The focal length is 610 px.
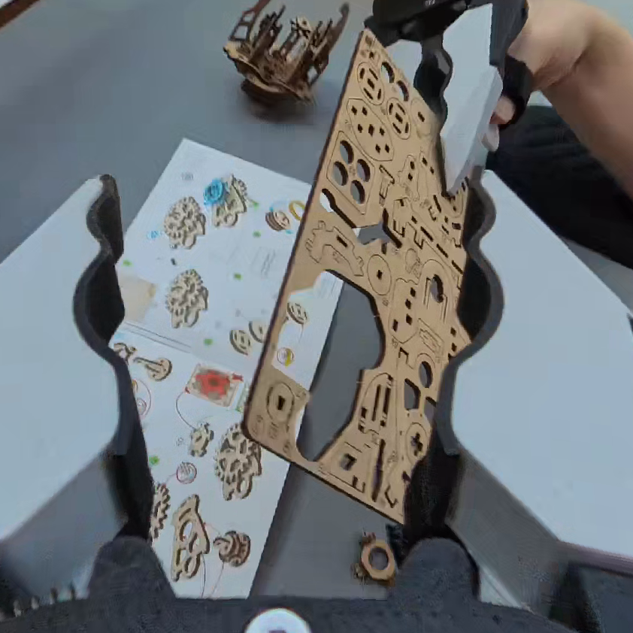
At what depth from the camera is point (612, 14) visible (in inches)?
24.91

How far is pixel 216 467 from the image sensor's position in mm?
316

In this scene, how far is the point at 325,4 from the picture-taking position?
0.53m

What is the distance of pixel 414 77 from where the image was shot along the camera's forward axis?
0.30m

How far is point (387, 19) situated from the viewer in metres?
0.32

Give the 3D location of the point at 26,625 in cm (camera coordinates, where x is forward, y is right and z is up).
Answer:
(5.6, -2.5, -2.6)

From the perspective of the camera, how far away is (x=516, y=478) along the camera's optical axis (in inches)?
2.81

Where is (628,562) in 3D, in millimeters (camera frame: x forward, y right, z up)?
(65, 31, -23)

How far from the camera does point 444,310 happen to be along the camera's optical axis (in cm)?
25.9

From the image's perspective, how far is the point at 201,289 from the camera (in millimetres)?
370

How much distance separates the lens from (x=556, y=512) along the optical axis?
2.72 inches
